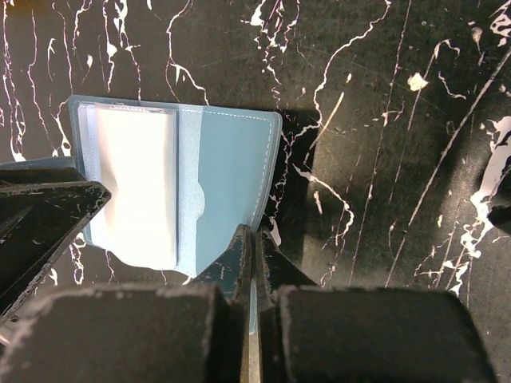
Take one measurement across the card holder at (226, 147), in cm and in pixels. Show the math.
Real size: about 10.3 cm
Opposite edges: (162, 269), (176, 103)
Size in pixels = sqrt((176 - 162)^2 + (269 - 103)^2) = 167 px
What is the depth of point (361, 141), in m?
0.136
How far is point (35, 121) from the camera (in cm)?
23.5
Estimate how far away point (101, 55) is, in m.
0.191
